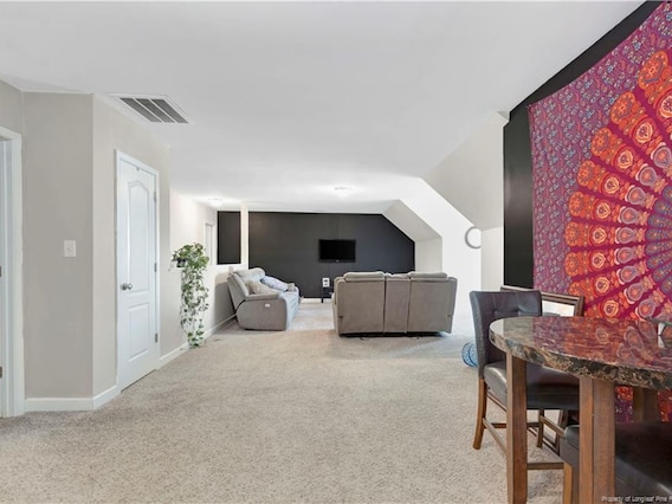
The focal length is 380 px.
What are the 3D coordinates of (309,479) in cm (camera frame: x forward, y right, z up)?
(188, -13, -113)

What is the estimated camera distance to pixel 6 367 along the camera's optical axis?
2.72 m

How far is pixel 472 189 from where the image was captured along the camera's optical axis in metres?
4.44

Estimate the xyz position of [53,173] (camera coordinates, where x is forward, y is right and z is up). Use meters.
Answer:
(2.82, -2.05, 0.57)

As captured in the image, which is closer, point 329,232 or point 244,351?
point 244,351

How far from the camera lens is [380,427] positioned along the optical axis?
244cm

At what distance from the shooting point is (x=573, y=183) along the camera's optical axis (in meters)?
2.13

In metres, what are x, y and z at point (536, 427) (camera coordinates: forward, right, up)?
(2.28, 1.25, -1.09)

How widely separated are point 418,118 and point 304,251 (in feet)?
21.8

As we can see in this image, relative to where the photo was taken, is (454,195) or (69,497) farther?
(454,195)

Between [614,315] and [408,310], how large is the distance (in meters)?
3.46

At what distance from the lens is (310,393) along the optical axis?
3.10 metres

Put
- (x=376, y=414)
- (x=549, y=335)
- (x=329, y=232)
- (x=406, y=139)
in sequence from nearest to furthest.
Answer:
1. (x=549, y=335)
2. (x=376, y=414)
3. (x=406, y=139)
4. (x=329, y=232)

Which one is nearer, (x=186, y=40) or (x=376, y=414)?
(x=186, y=40)

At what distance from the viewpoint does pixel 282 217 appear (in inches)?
378

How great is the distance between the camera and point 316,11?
1.80 meters

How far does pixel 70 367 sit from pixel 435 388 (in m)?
2.83

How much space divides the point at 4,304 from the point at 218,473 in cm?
202

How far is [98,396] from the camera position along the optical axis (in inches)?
112

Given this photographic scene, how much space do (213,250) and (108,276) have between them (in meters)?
5.79

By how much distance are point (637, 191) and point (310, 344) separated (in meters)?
3.94

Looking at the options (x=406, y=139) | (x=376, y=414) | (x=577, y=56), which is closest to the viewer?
(x=577, y=56)

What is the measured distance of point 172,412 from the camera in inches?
108
